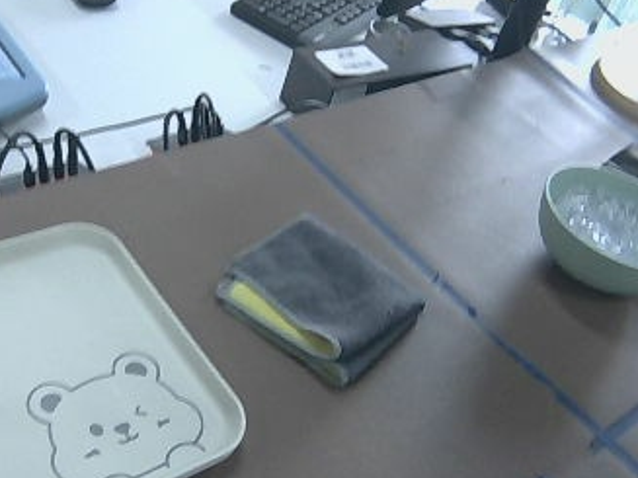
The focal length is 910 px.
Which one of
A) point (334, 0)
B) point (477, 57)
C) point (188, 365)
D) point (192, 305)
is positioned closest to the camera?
point (188, 365)

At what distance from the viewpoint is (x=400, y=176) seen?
0.87 meters

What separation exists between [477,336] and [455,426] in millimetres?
99

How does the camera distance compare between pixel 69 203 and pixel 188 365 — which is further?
pixel 69 203

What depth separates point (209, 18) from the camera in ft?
3.94

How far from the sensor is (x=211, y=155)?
80.4 centimetres

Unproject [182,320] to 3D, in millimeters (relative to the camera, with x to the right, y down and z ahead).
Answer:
(-98, 59, 648)

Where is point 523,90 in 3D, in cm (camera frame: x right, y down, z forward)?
(23.2, -16.9, 106.1)

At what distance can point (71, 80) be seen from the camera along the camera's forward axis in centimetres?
100.2

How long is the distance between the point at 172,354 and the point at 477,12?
3.062 ft

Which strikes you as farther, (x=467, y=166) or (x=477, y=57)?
(x=477, y=57)

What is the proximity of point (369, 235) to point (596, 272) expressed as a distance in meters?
0.19

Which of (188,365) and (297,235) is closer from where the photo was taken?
(188,365)

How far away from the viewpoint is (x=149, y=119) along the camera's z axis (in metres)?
0.99

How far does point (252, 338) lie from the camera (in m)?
0.66

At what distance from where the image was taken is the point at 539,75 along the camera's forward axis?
1100mm

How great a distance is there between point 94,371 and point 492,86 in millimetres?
630

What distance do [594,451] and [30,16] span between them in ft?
2.63

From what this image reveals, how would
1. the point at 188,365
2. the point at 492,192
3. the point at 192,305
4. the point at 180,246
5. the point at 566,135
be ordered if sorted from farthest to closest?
the point at 566,135 → the point at 492,192 → the point at 180,246 → the point at 192,305 → the point at 188,365

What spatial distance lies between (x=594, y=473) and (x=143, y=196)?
0.40 meters

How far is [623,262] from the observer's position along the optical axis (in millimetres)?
756

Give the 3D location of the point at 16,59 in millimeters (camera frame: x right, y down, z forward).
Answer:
(-328, -195, 962)

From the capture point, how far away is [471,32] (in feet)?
4.24
